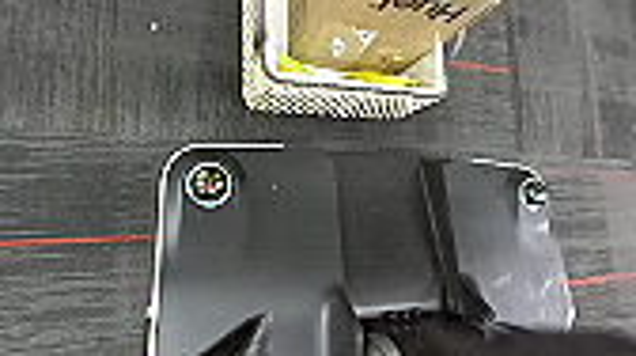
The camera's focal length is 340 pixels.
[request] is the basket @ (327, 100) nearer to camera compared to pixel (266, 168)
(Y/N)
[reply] N
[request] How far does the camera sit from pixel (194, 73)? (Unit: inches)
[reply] approx. 27.2 in
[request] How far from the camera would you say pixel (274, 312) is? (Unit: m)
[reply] approx. 0.418 m
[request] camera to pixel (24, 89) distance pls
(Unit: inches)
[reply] approx. 23.1 in
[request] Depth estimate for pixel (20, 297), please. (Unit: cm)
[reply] approx. 55.4 cm
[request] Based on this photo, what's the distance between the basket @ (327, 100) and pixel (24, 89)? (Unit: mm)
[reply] approx. 539 mm
